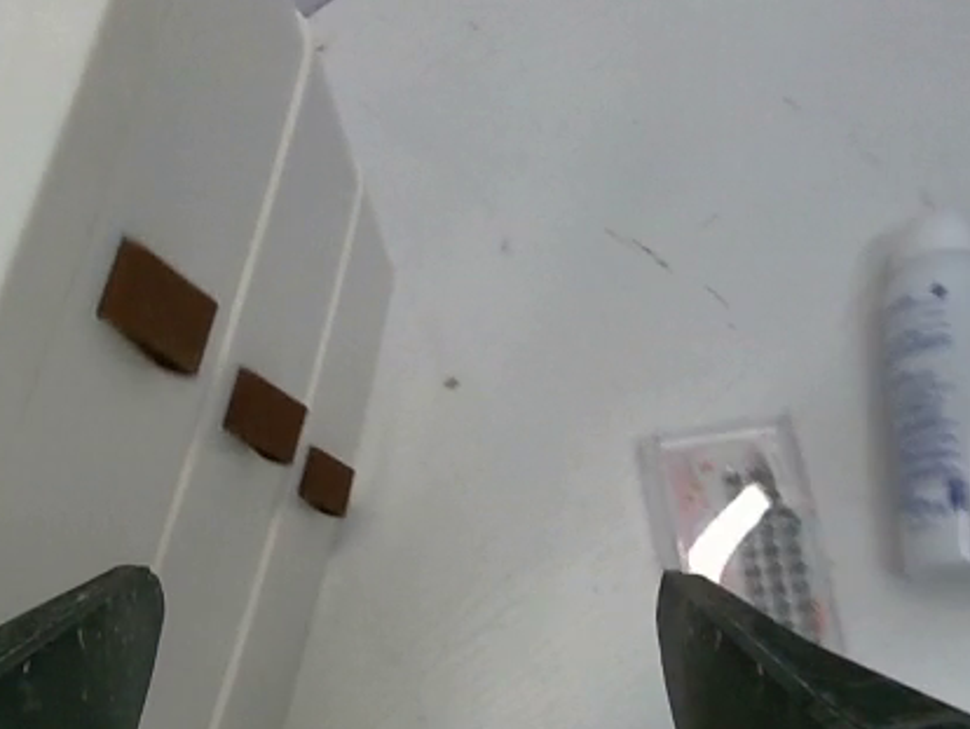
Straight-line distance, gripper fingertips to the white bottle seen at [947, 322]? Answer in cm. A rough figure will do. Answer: 31 cm
